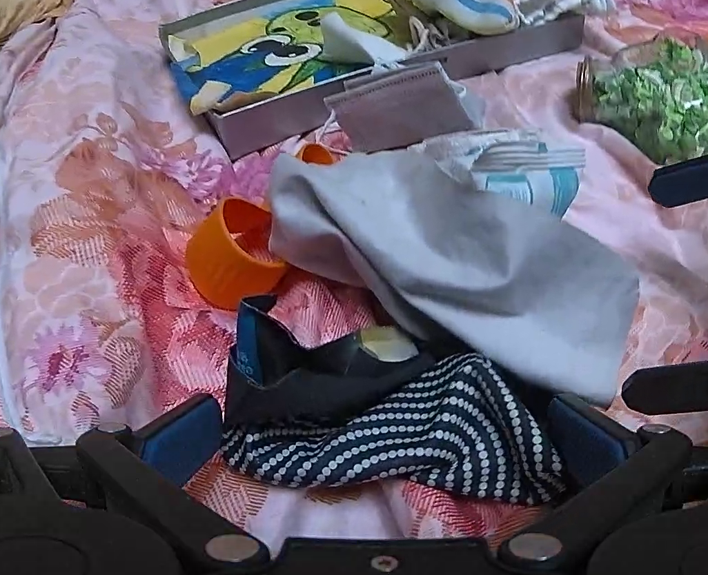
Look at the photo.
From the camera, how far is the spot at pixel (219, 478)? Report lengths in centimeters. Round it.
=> Roughly 16 cm.
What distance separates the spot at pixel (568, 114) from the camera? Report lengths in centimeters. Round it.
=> Roughly 35 cm.
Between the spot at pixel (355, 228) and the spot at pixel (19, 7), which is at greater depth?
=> The spot at pixel (19, 7).
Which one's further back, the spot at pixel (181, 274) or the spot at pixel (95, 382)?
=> The spot at pixel (181, 274).
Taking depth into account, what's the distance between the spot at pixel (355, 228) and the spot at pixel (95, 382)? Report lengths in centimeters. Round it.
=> Roughly 10 cm.
